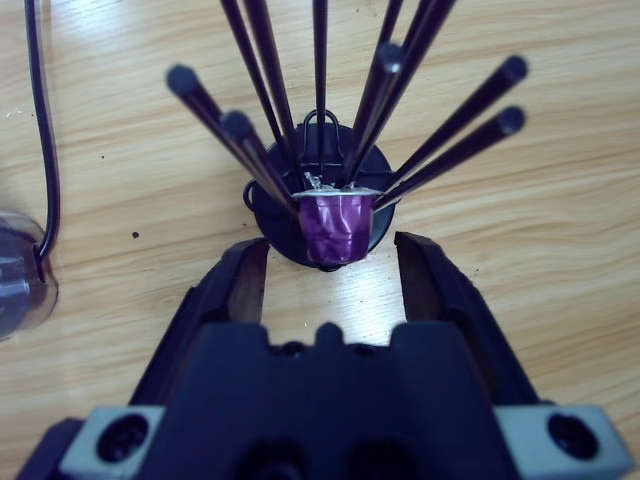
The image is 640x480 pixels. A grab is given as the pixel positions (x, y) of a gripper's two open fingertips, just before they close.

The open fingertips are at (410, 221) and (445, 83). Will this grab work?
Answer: Yes

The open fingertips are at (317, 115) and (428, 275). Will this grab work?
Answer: No

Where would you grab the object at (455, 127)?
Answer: [[386, 107], [463, 211]]

